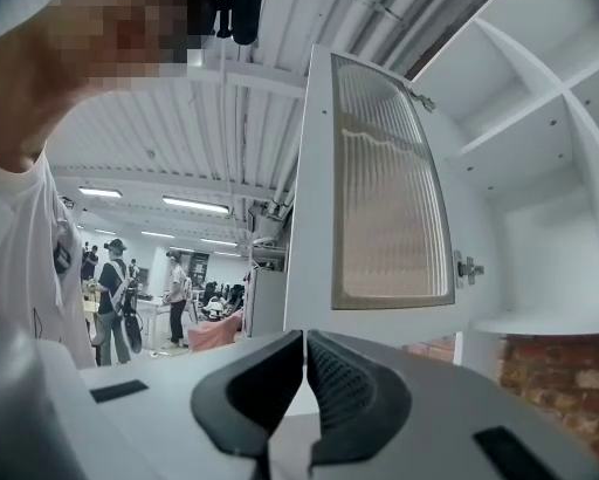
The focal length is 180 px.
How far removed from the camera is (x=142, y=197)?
2885 mm

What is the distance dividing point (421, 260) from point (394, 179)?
125 mm

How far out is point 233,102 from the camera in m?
1.423

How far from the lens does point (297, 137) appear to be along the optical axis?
138.3 centimetres

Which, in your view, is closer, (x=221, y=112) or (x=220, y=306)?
(x=221, y=112)

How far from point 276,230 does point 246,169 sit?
4.303 ft

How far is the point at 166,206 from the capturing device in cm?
313.8

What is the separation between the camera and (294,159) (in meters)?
1.662

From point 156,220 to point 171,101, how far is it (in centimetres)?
276.0

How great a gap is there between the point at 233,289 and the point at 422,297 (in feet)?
12.698

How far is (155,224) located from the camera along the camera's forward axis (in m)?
3.277

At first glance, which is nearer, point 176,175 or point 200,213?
point 176,175

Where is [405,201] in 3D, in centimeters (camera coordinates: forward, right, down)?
(23.5, 15.6, -5.7)

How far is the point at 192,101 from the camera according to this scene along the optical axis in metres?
1.376

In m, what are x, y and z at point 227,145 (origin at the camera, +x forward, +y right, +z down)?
(2.038, -0.921, -1.205)

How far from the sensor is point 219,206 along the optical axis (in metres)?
3.047

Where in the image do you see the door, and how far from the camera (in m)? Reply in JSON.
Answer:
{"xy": [388, 180], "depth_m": 0.236}

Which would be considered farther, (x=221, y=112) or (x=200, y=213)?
(x=200, y=213)
